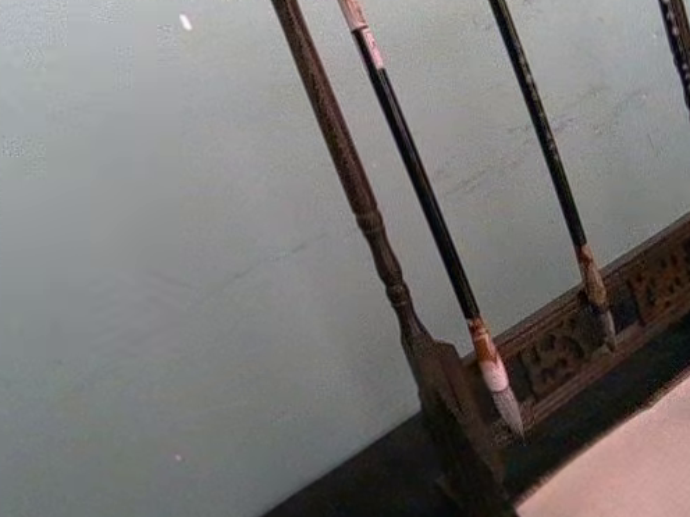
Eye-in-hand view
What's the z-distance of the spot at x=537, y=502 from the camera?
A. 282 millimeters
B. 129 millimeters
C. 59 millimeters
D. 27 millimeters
A.
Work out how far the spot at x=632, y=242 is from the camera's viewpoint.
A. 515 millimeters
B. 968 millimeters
A.
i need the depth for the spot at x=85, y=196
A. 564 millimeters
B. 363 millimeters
B.
